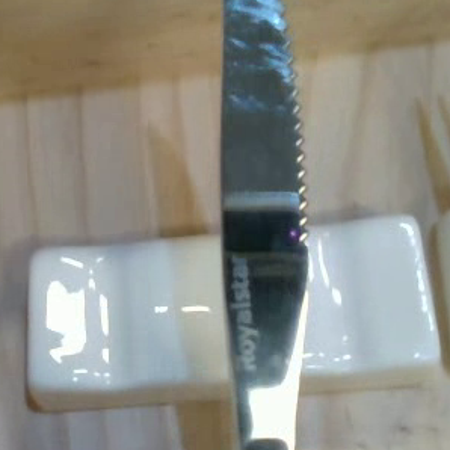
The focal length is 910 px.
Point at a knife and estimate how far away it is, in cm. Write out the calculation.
Position in the image: (261, 174)
Opposite edges: (223, 263), (306, 259)
Span in pixels = sqrt((306 - 223)^2 + (263 - 259)^2) = 83 px
True span: about 1.6 cm
Depth = focal length * true span / span in pixels = 910 * 1.6 / 83 = 17.5 cm
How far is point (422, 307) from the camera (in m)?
0.23
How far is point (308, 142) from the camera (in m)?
0.26
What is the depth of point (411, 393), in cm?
24.3
